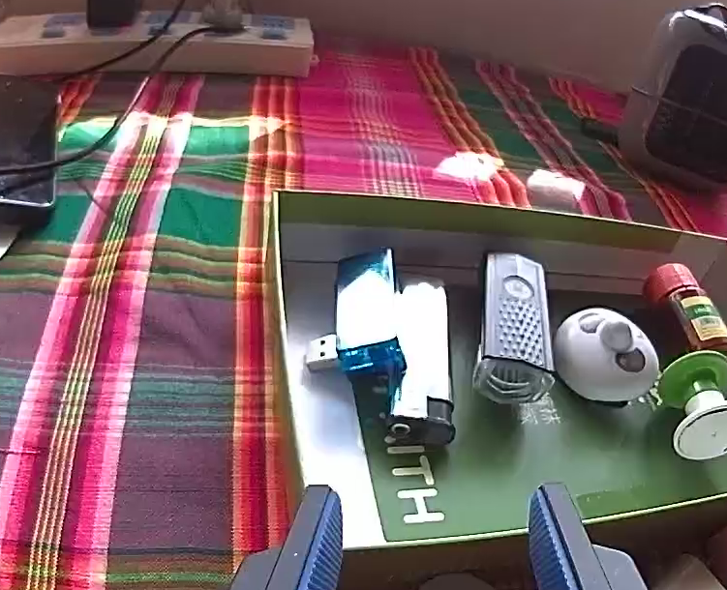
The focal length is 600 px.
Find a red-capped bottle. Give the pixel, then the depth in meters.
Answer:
(692, 308), 0.233 meters

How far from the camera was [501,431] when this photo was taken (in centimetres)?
20.3

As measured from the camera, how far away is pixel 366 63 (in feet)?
1.539

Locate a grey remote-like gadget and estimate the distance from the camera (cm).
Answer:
(513,332), 21.0 cm

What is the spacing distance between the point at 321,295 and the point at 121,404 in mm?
91

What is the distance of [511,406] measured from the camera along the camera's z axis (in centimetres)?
21.3

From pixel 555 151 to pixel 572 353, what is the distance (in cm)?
23.2

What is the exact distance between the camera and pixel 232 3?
416 mm

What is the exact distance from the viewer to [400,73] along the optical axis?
46.4 cm

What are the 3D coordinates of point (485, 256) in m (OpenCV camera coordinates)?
(0.052, -0.017, 0.251)

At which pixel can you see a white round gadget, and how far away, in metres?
(603, 356), 0.218 metres

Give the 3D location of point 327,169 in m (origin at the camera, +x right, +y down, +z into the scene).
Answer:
(-0.020, -0.067, 0.316)

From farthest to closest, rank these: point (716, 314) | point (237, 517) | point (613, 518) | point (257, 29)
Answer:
point (257, 29) → point (716, 314) → point (237, 517) → point (613, 518)

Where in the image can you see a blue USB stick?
(371, 332)

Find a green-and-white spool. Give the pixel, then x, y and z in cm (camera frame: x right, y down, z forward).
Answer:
(710, 409), at (12.6, 4.0, 18.9)

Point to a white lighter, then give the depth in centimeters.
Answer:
[424,361], 20.8 centimeters

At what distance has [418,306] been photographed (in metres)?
0.232

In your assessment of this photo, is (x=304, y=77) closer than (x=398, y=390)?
No

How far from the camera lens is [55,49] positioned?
359 mm

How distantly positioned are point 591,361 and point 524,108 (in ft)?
1.014

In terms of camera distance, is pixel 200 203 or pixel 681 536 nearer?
pixel 681 536

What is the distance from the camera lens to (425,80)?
0.460 m

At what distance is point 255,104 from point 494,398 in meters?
0.252
